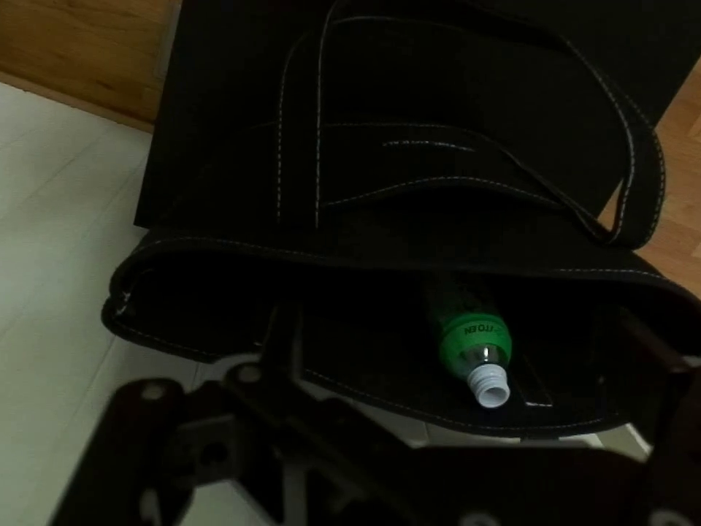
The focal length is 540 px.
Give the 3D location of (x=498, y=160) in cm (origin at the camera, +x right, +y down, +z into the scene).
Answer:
(13.8, -9.6, 50.1)

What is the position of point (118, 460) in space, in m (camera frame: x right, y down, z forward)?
(-0.038, 0.033, 0.088)

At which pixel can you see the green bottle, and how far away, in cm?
(477, 338), 45.2 cm

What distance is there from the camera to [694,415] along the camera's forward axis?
0.314ft

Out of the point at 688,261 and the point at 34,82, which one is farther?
the point at 688,261

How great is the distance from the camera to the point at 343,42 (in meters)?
0.578

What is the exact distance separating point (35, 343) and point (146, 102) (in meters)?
0.683

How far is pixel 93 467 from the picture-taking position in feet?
0.282

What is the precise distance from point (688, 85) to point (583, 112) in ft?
2.127

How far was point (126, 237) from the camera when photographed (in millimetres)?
688

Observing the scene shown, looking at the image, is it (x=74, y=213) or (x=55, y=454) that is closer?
(x=55, y=454)

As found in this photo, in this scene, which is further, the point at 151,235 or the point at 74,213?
the point at 74,213

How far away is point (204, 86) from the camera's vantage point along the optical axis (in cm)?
60.9

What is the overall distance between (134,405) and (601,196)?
67.8cm

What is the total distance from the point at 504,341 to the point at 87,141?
766 mm

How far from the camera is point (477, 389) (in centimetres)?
42.5

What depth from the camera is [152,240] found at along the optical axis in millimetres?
361

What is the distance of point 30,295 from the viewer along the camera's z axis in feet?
1.760
